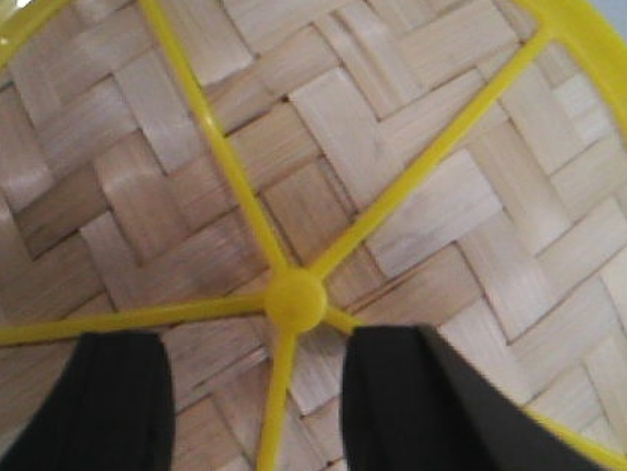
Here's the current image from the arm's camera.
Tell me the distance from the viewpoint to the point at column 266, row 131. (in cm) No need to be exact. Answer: Estimated at 18 centimeters.
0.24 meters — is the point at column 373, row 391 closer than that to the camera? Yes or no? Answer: Yes.
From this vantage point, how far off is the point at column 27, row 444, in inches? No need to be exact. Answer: Looks like 3 inches.
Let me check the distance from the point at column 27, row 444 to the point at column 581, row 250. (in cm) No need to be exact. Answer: They're about 15 centimeters apart.
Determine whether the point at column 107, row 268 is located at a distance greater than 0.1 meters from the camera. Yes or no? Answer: Yes.
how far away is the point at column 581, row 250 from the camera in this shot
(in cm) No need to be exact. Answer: 19 centimeters from the camera.
